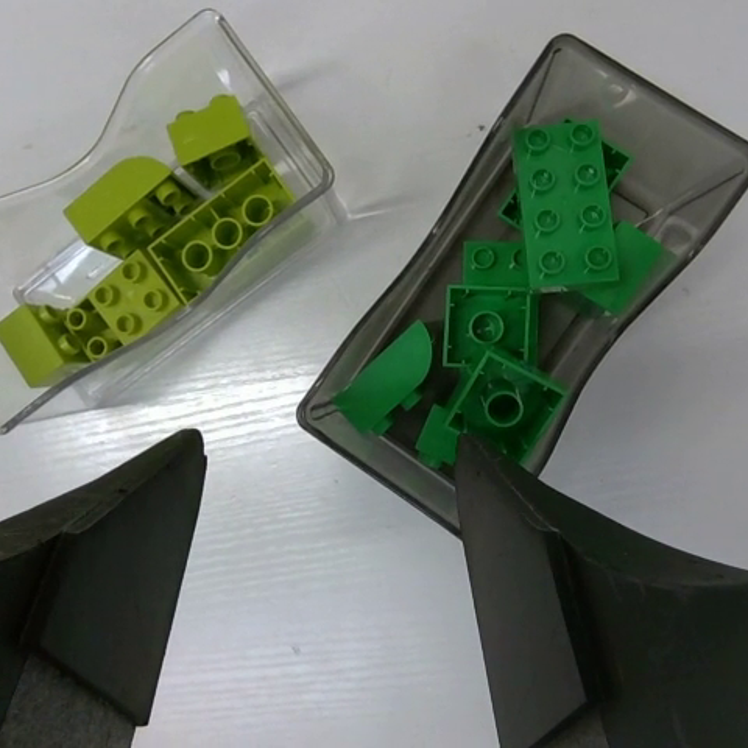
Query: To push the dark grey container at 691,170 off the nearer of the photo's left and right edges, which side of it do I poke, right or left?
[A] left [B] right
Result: A
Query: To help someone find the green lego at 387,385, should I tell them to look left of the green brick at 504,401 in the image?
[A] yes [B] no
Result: A
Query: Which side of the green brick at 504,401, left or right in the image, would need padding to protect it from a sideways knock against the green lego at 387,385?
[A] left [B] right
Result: A
